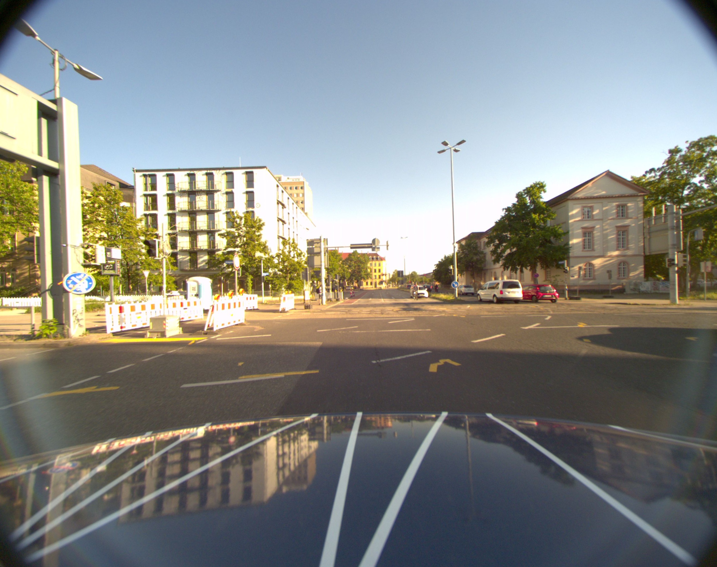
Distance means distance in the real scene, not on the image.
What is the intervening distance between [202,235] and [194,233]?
2.72m

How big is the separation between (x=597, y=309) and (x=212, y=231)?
40882 mm

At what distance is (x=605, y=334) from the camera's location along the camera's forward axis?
23.9 ft

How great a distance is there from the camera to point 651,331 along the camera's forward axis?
7.48 meters

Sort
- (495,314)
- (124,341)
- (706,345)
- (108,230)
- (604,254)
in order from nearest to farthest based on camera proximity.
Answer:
(706,345), (124,341), (495,314), (108,230), (604,254)

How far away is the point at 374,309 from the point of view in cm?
1702

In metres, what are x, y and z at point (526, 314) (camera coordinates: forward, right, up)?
(12.40, 8.22, -1.38)

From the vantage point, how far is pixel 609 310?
13.3 metres

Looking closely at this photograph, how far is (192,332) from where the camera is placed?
377 inches

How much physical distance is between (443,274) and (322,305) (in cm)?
6385

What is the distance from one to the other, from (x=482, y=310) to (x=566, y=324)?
5.48m

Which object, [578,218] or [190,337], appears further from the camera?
[578,218]

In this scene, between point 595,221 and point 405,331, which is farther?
point 595,221

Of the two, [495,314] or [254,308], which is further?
[254,308]

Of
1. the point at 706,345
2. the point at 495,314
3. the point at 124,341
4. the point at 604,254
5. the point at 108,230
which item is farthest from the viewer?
the point at 604,254

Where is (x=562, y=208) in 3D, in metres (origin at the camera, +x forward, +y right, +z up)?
(34.99, 28.10, 10.83)

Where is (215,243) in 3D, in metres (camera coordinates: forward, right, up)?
(35.01, -20.10, 5.99)

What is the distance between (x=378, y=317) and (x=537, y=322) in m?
6.44

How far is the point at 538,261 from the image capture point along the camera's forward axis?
3564 centimetres

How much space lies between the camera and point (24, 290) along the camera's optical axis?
90.8ft

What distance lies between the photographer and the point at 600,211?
33.1 meters

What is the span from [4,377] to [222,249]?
108 feet

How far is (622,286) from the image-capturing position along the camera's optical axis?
30327mm
